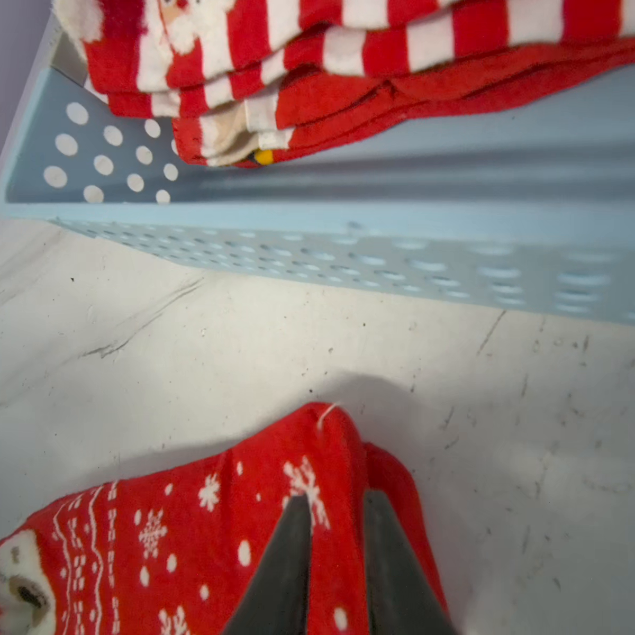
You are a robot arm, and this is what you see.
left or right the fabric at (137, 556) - Left
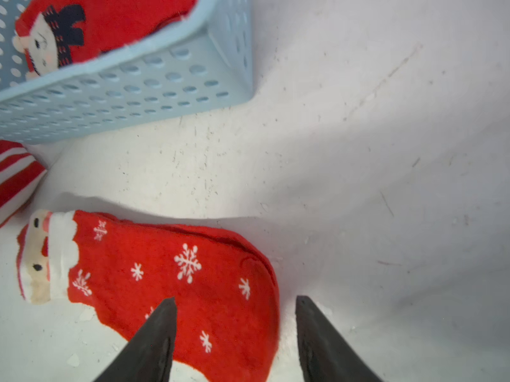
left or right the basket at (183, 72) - Left
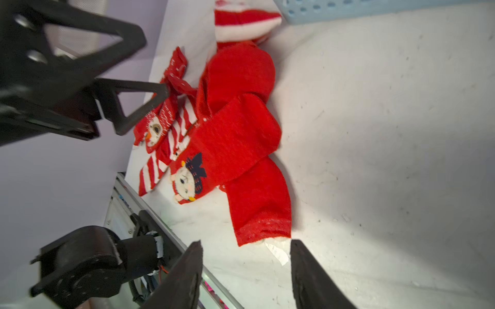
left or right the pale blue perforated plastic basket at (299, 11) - Right
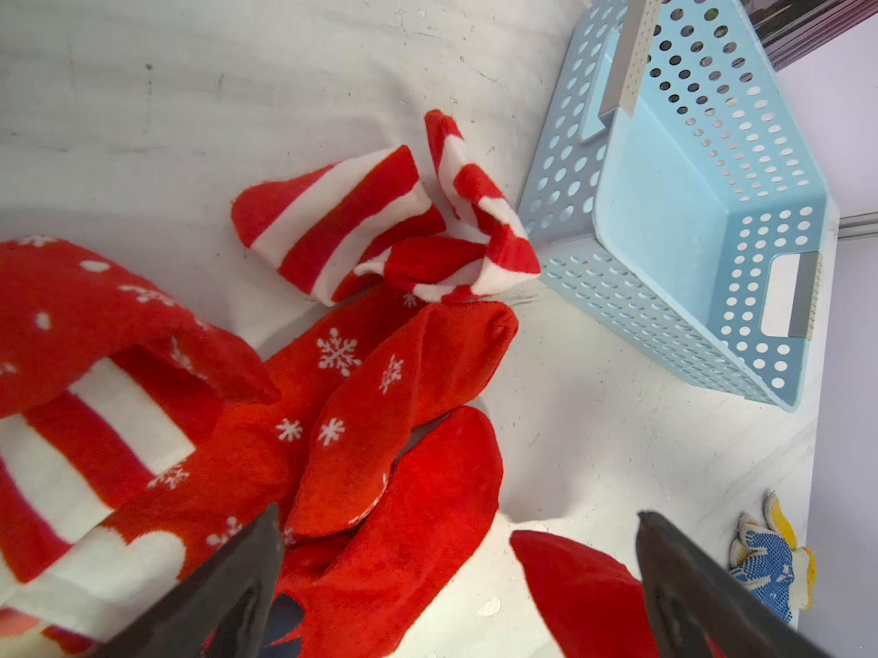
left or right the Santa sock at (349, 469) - Left
